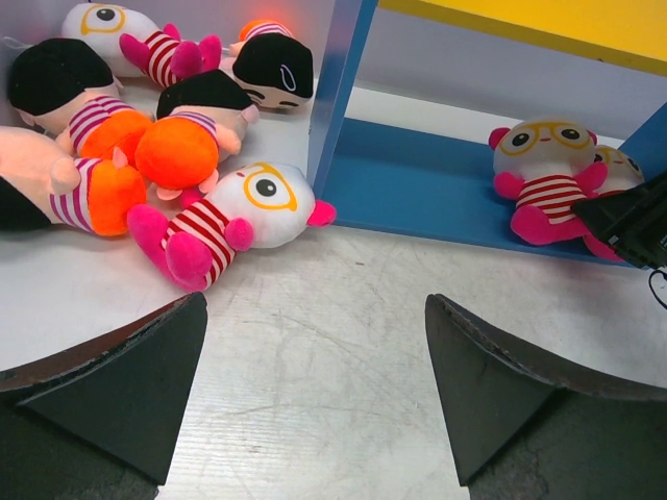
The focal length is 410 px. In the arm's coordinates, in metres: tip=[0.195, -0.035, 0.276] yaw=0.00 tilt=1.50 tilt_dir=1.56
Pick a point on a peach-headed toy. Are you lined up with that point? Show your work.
Peach-headed toy: at (49, 188)
Where the gripper would land if lowered vertically: (262, 439)
Gap right in the picture ≈ -0.222 m
Gap up in the picture ≈ 0.186 m
Picture right, in the arm's axes = (cos(yaw), sin(yaw)) = (cos(0.00), sin(0.00)) = (1.000, 0.000)
Picture up, in the arm's axes = (-sin(yaw), cos(yaw)) = (0.000, 1.000)
Move = gap right × picture right + gap up × picture up = -0.222 × (1.000, 0.000) + 0.186 × (0.000, 1.000) = (-0.222, 0.186) m
Target = tip + move = (0.195, -0.035) + (-0.222, 0.186) = (-0.027, 0.151) m
Length of the move = √((-0.222)² + 0.186²) = 0.290 m
Lined up (within 0.02 m)? 0.290 ≥ 0.02, so no
